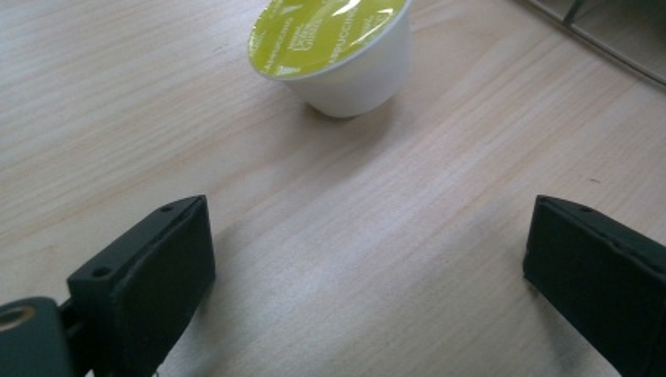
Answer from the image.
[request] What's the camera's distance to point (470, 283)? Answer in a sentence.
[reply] The depth is 0.098 m.
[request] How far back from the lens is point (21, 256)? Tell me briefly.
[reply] About 0.102 m from the camera.
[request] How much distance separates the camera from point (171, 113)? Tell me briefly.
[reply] Estimated at 0.126 m.
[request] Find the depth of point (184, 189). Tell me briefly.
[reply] Roughly 0.112 m from the viewpoint.
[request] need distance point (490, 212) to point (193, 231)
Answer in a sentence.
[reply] It's about 0.087 m.
